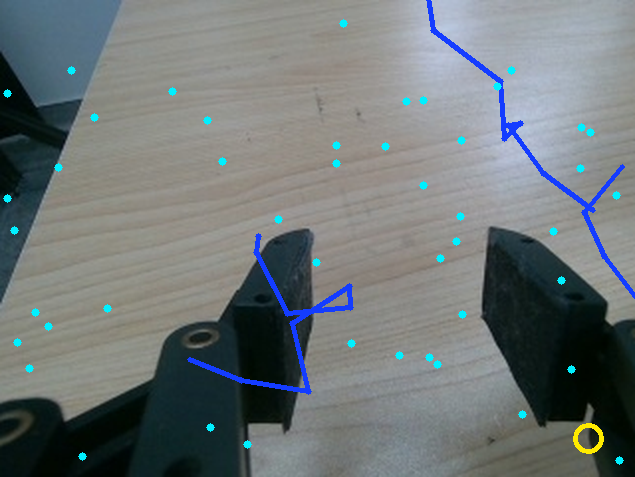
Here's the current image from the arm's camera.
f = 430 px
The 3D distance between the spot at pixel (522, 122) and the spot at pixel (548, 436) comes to 16.4 cm.
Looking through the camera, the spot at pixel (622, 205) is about 17.3 cm away.
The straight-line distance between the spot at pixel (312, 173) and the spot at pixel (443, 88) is 10.5 cm.
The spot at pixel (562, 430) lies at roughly 12.0 cm from the camera.
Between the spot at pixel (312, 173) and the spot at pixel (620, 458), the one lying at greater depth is the spot at pixel (312, 173).
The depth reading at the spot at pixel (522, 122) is 22.1 cm.
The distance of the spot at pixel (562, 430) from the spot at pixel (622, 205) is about 10.6 cm.
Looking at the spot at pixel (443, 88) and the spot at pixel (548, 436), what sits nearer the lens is the spot at pixel (548, 436).
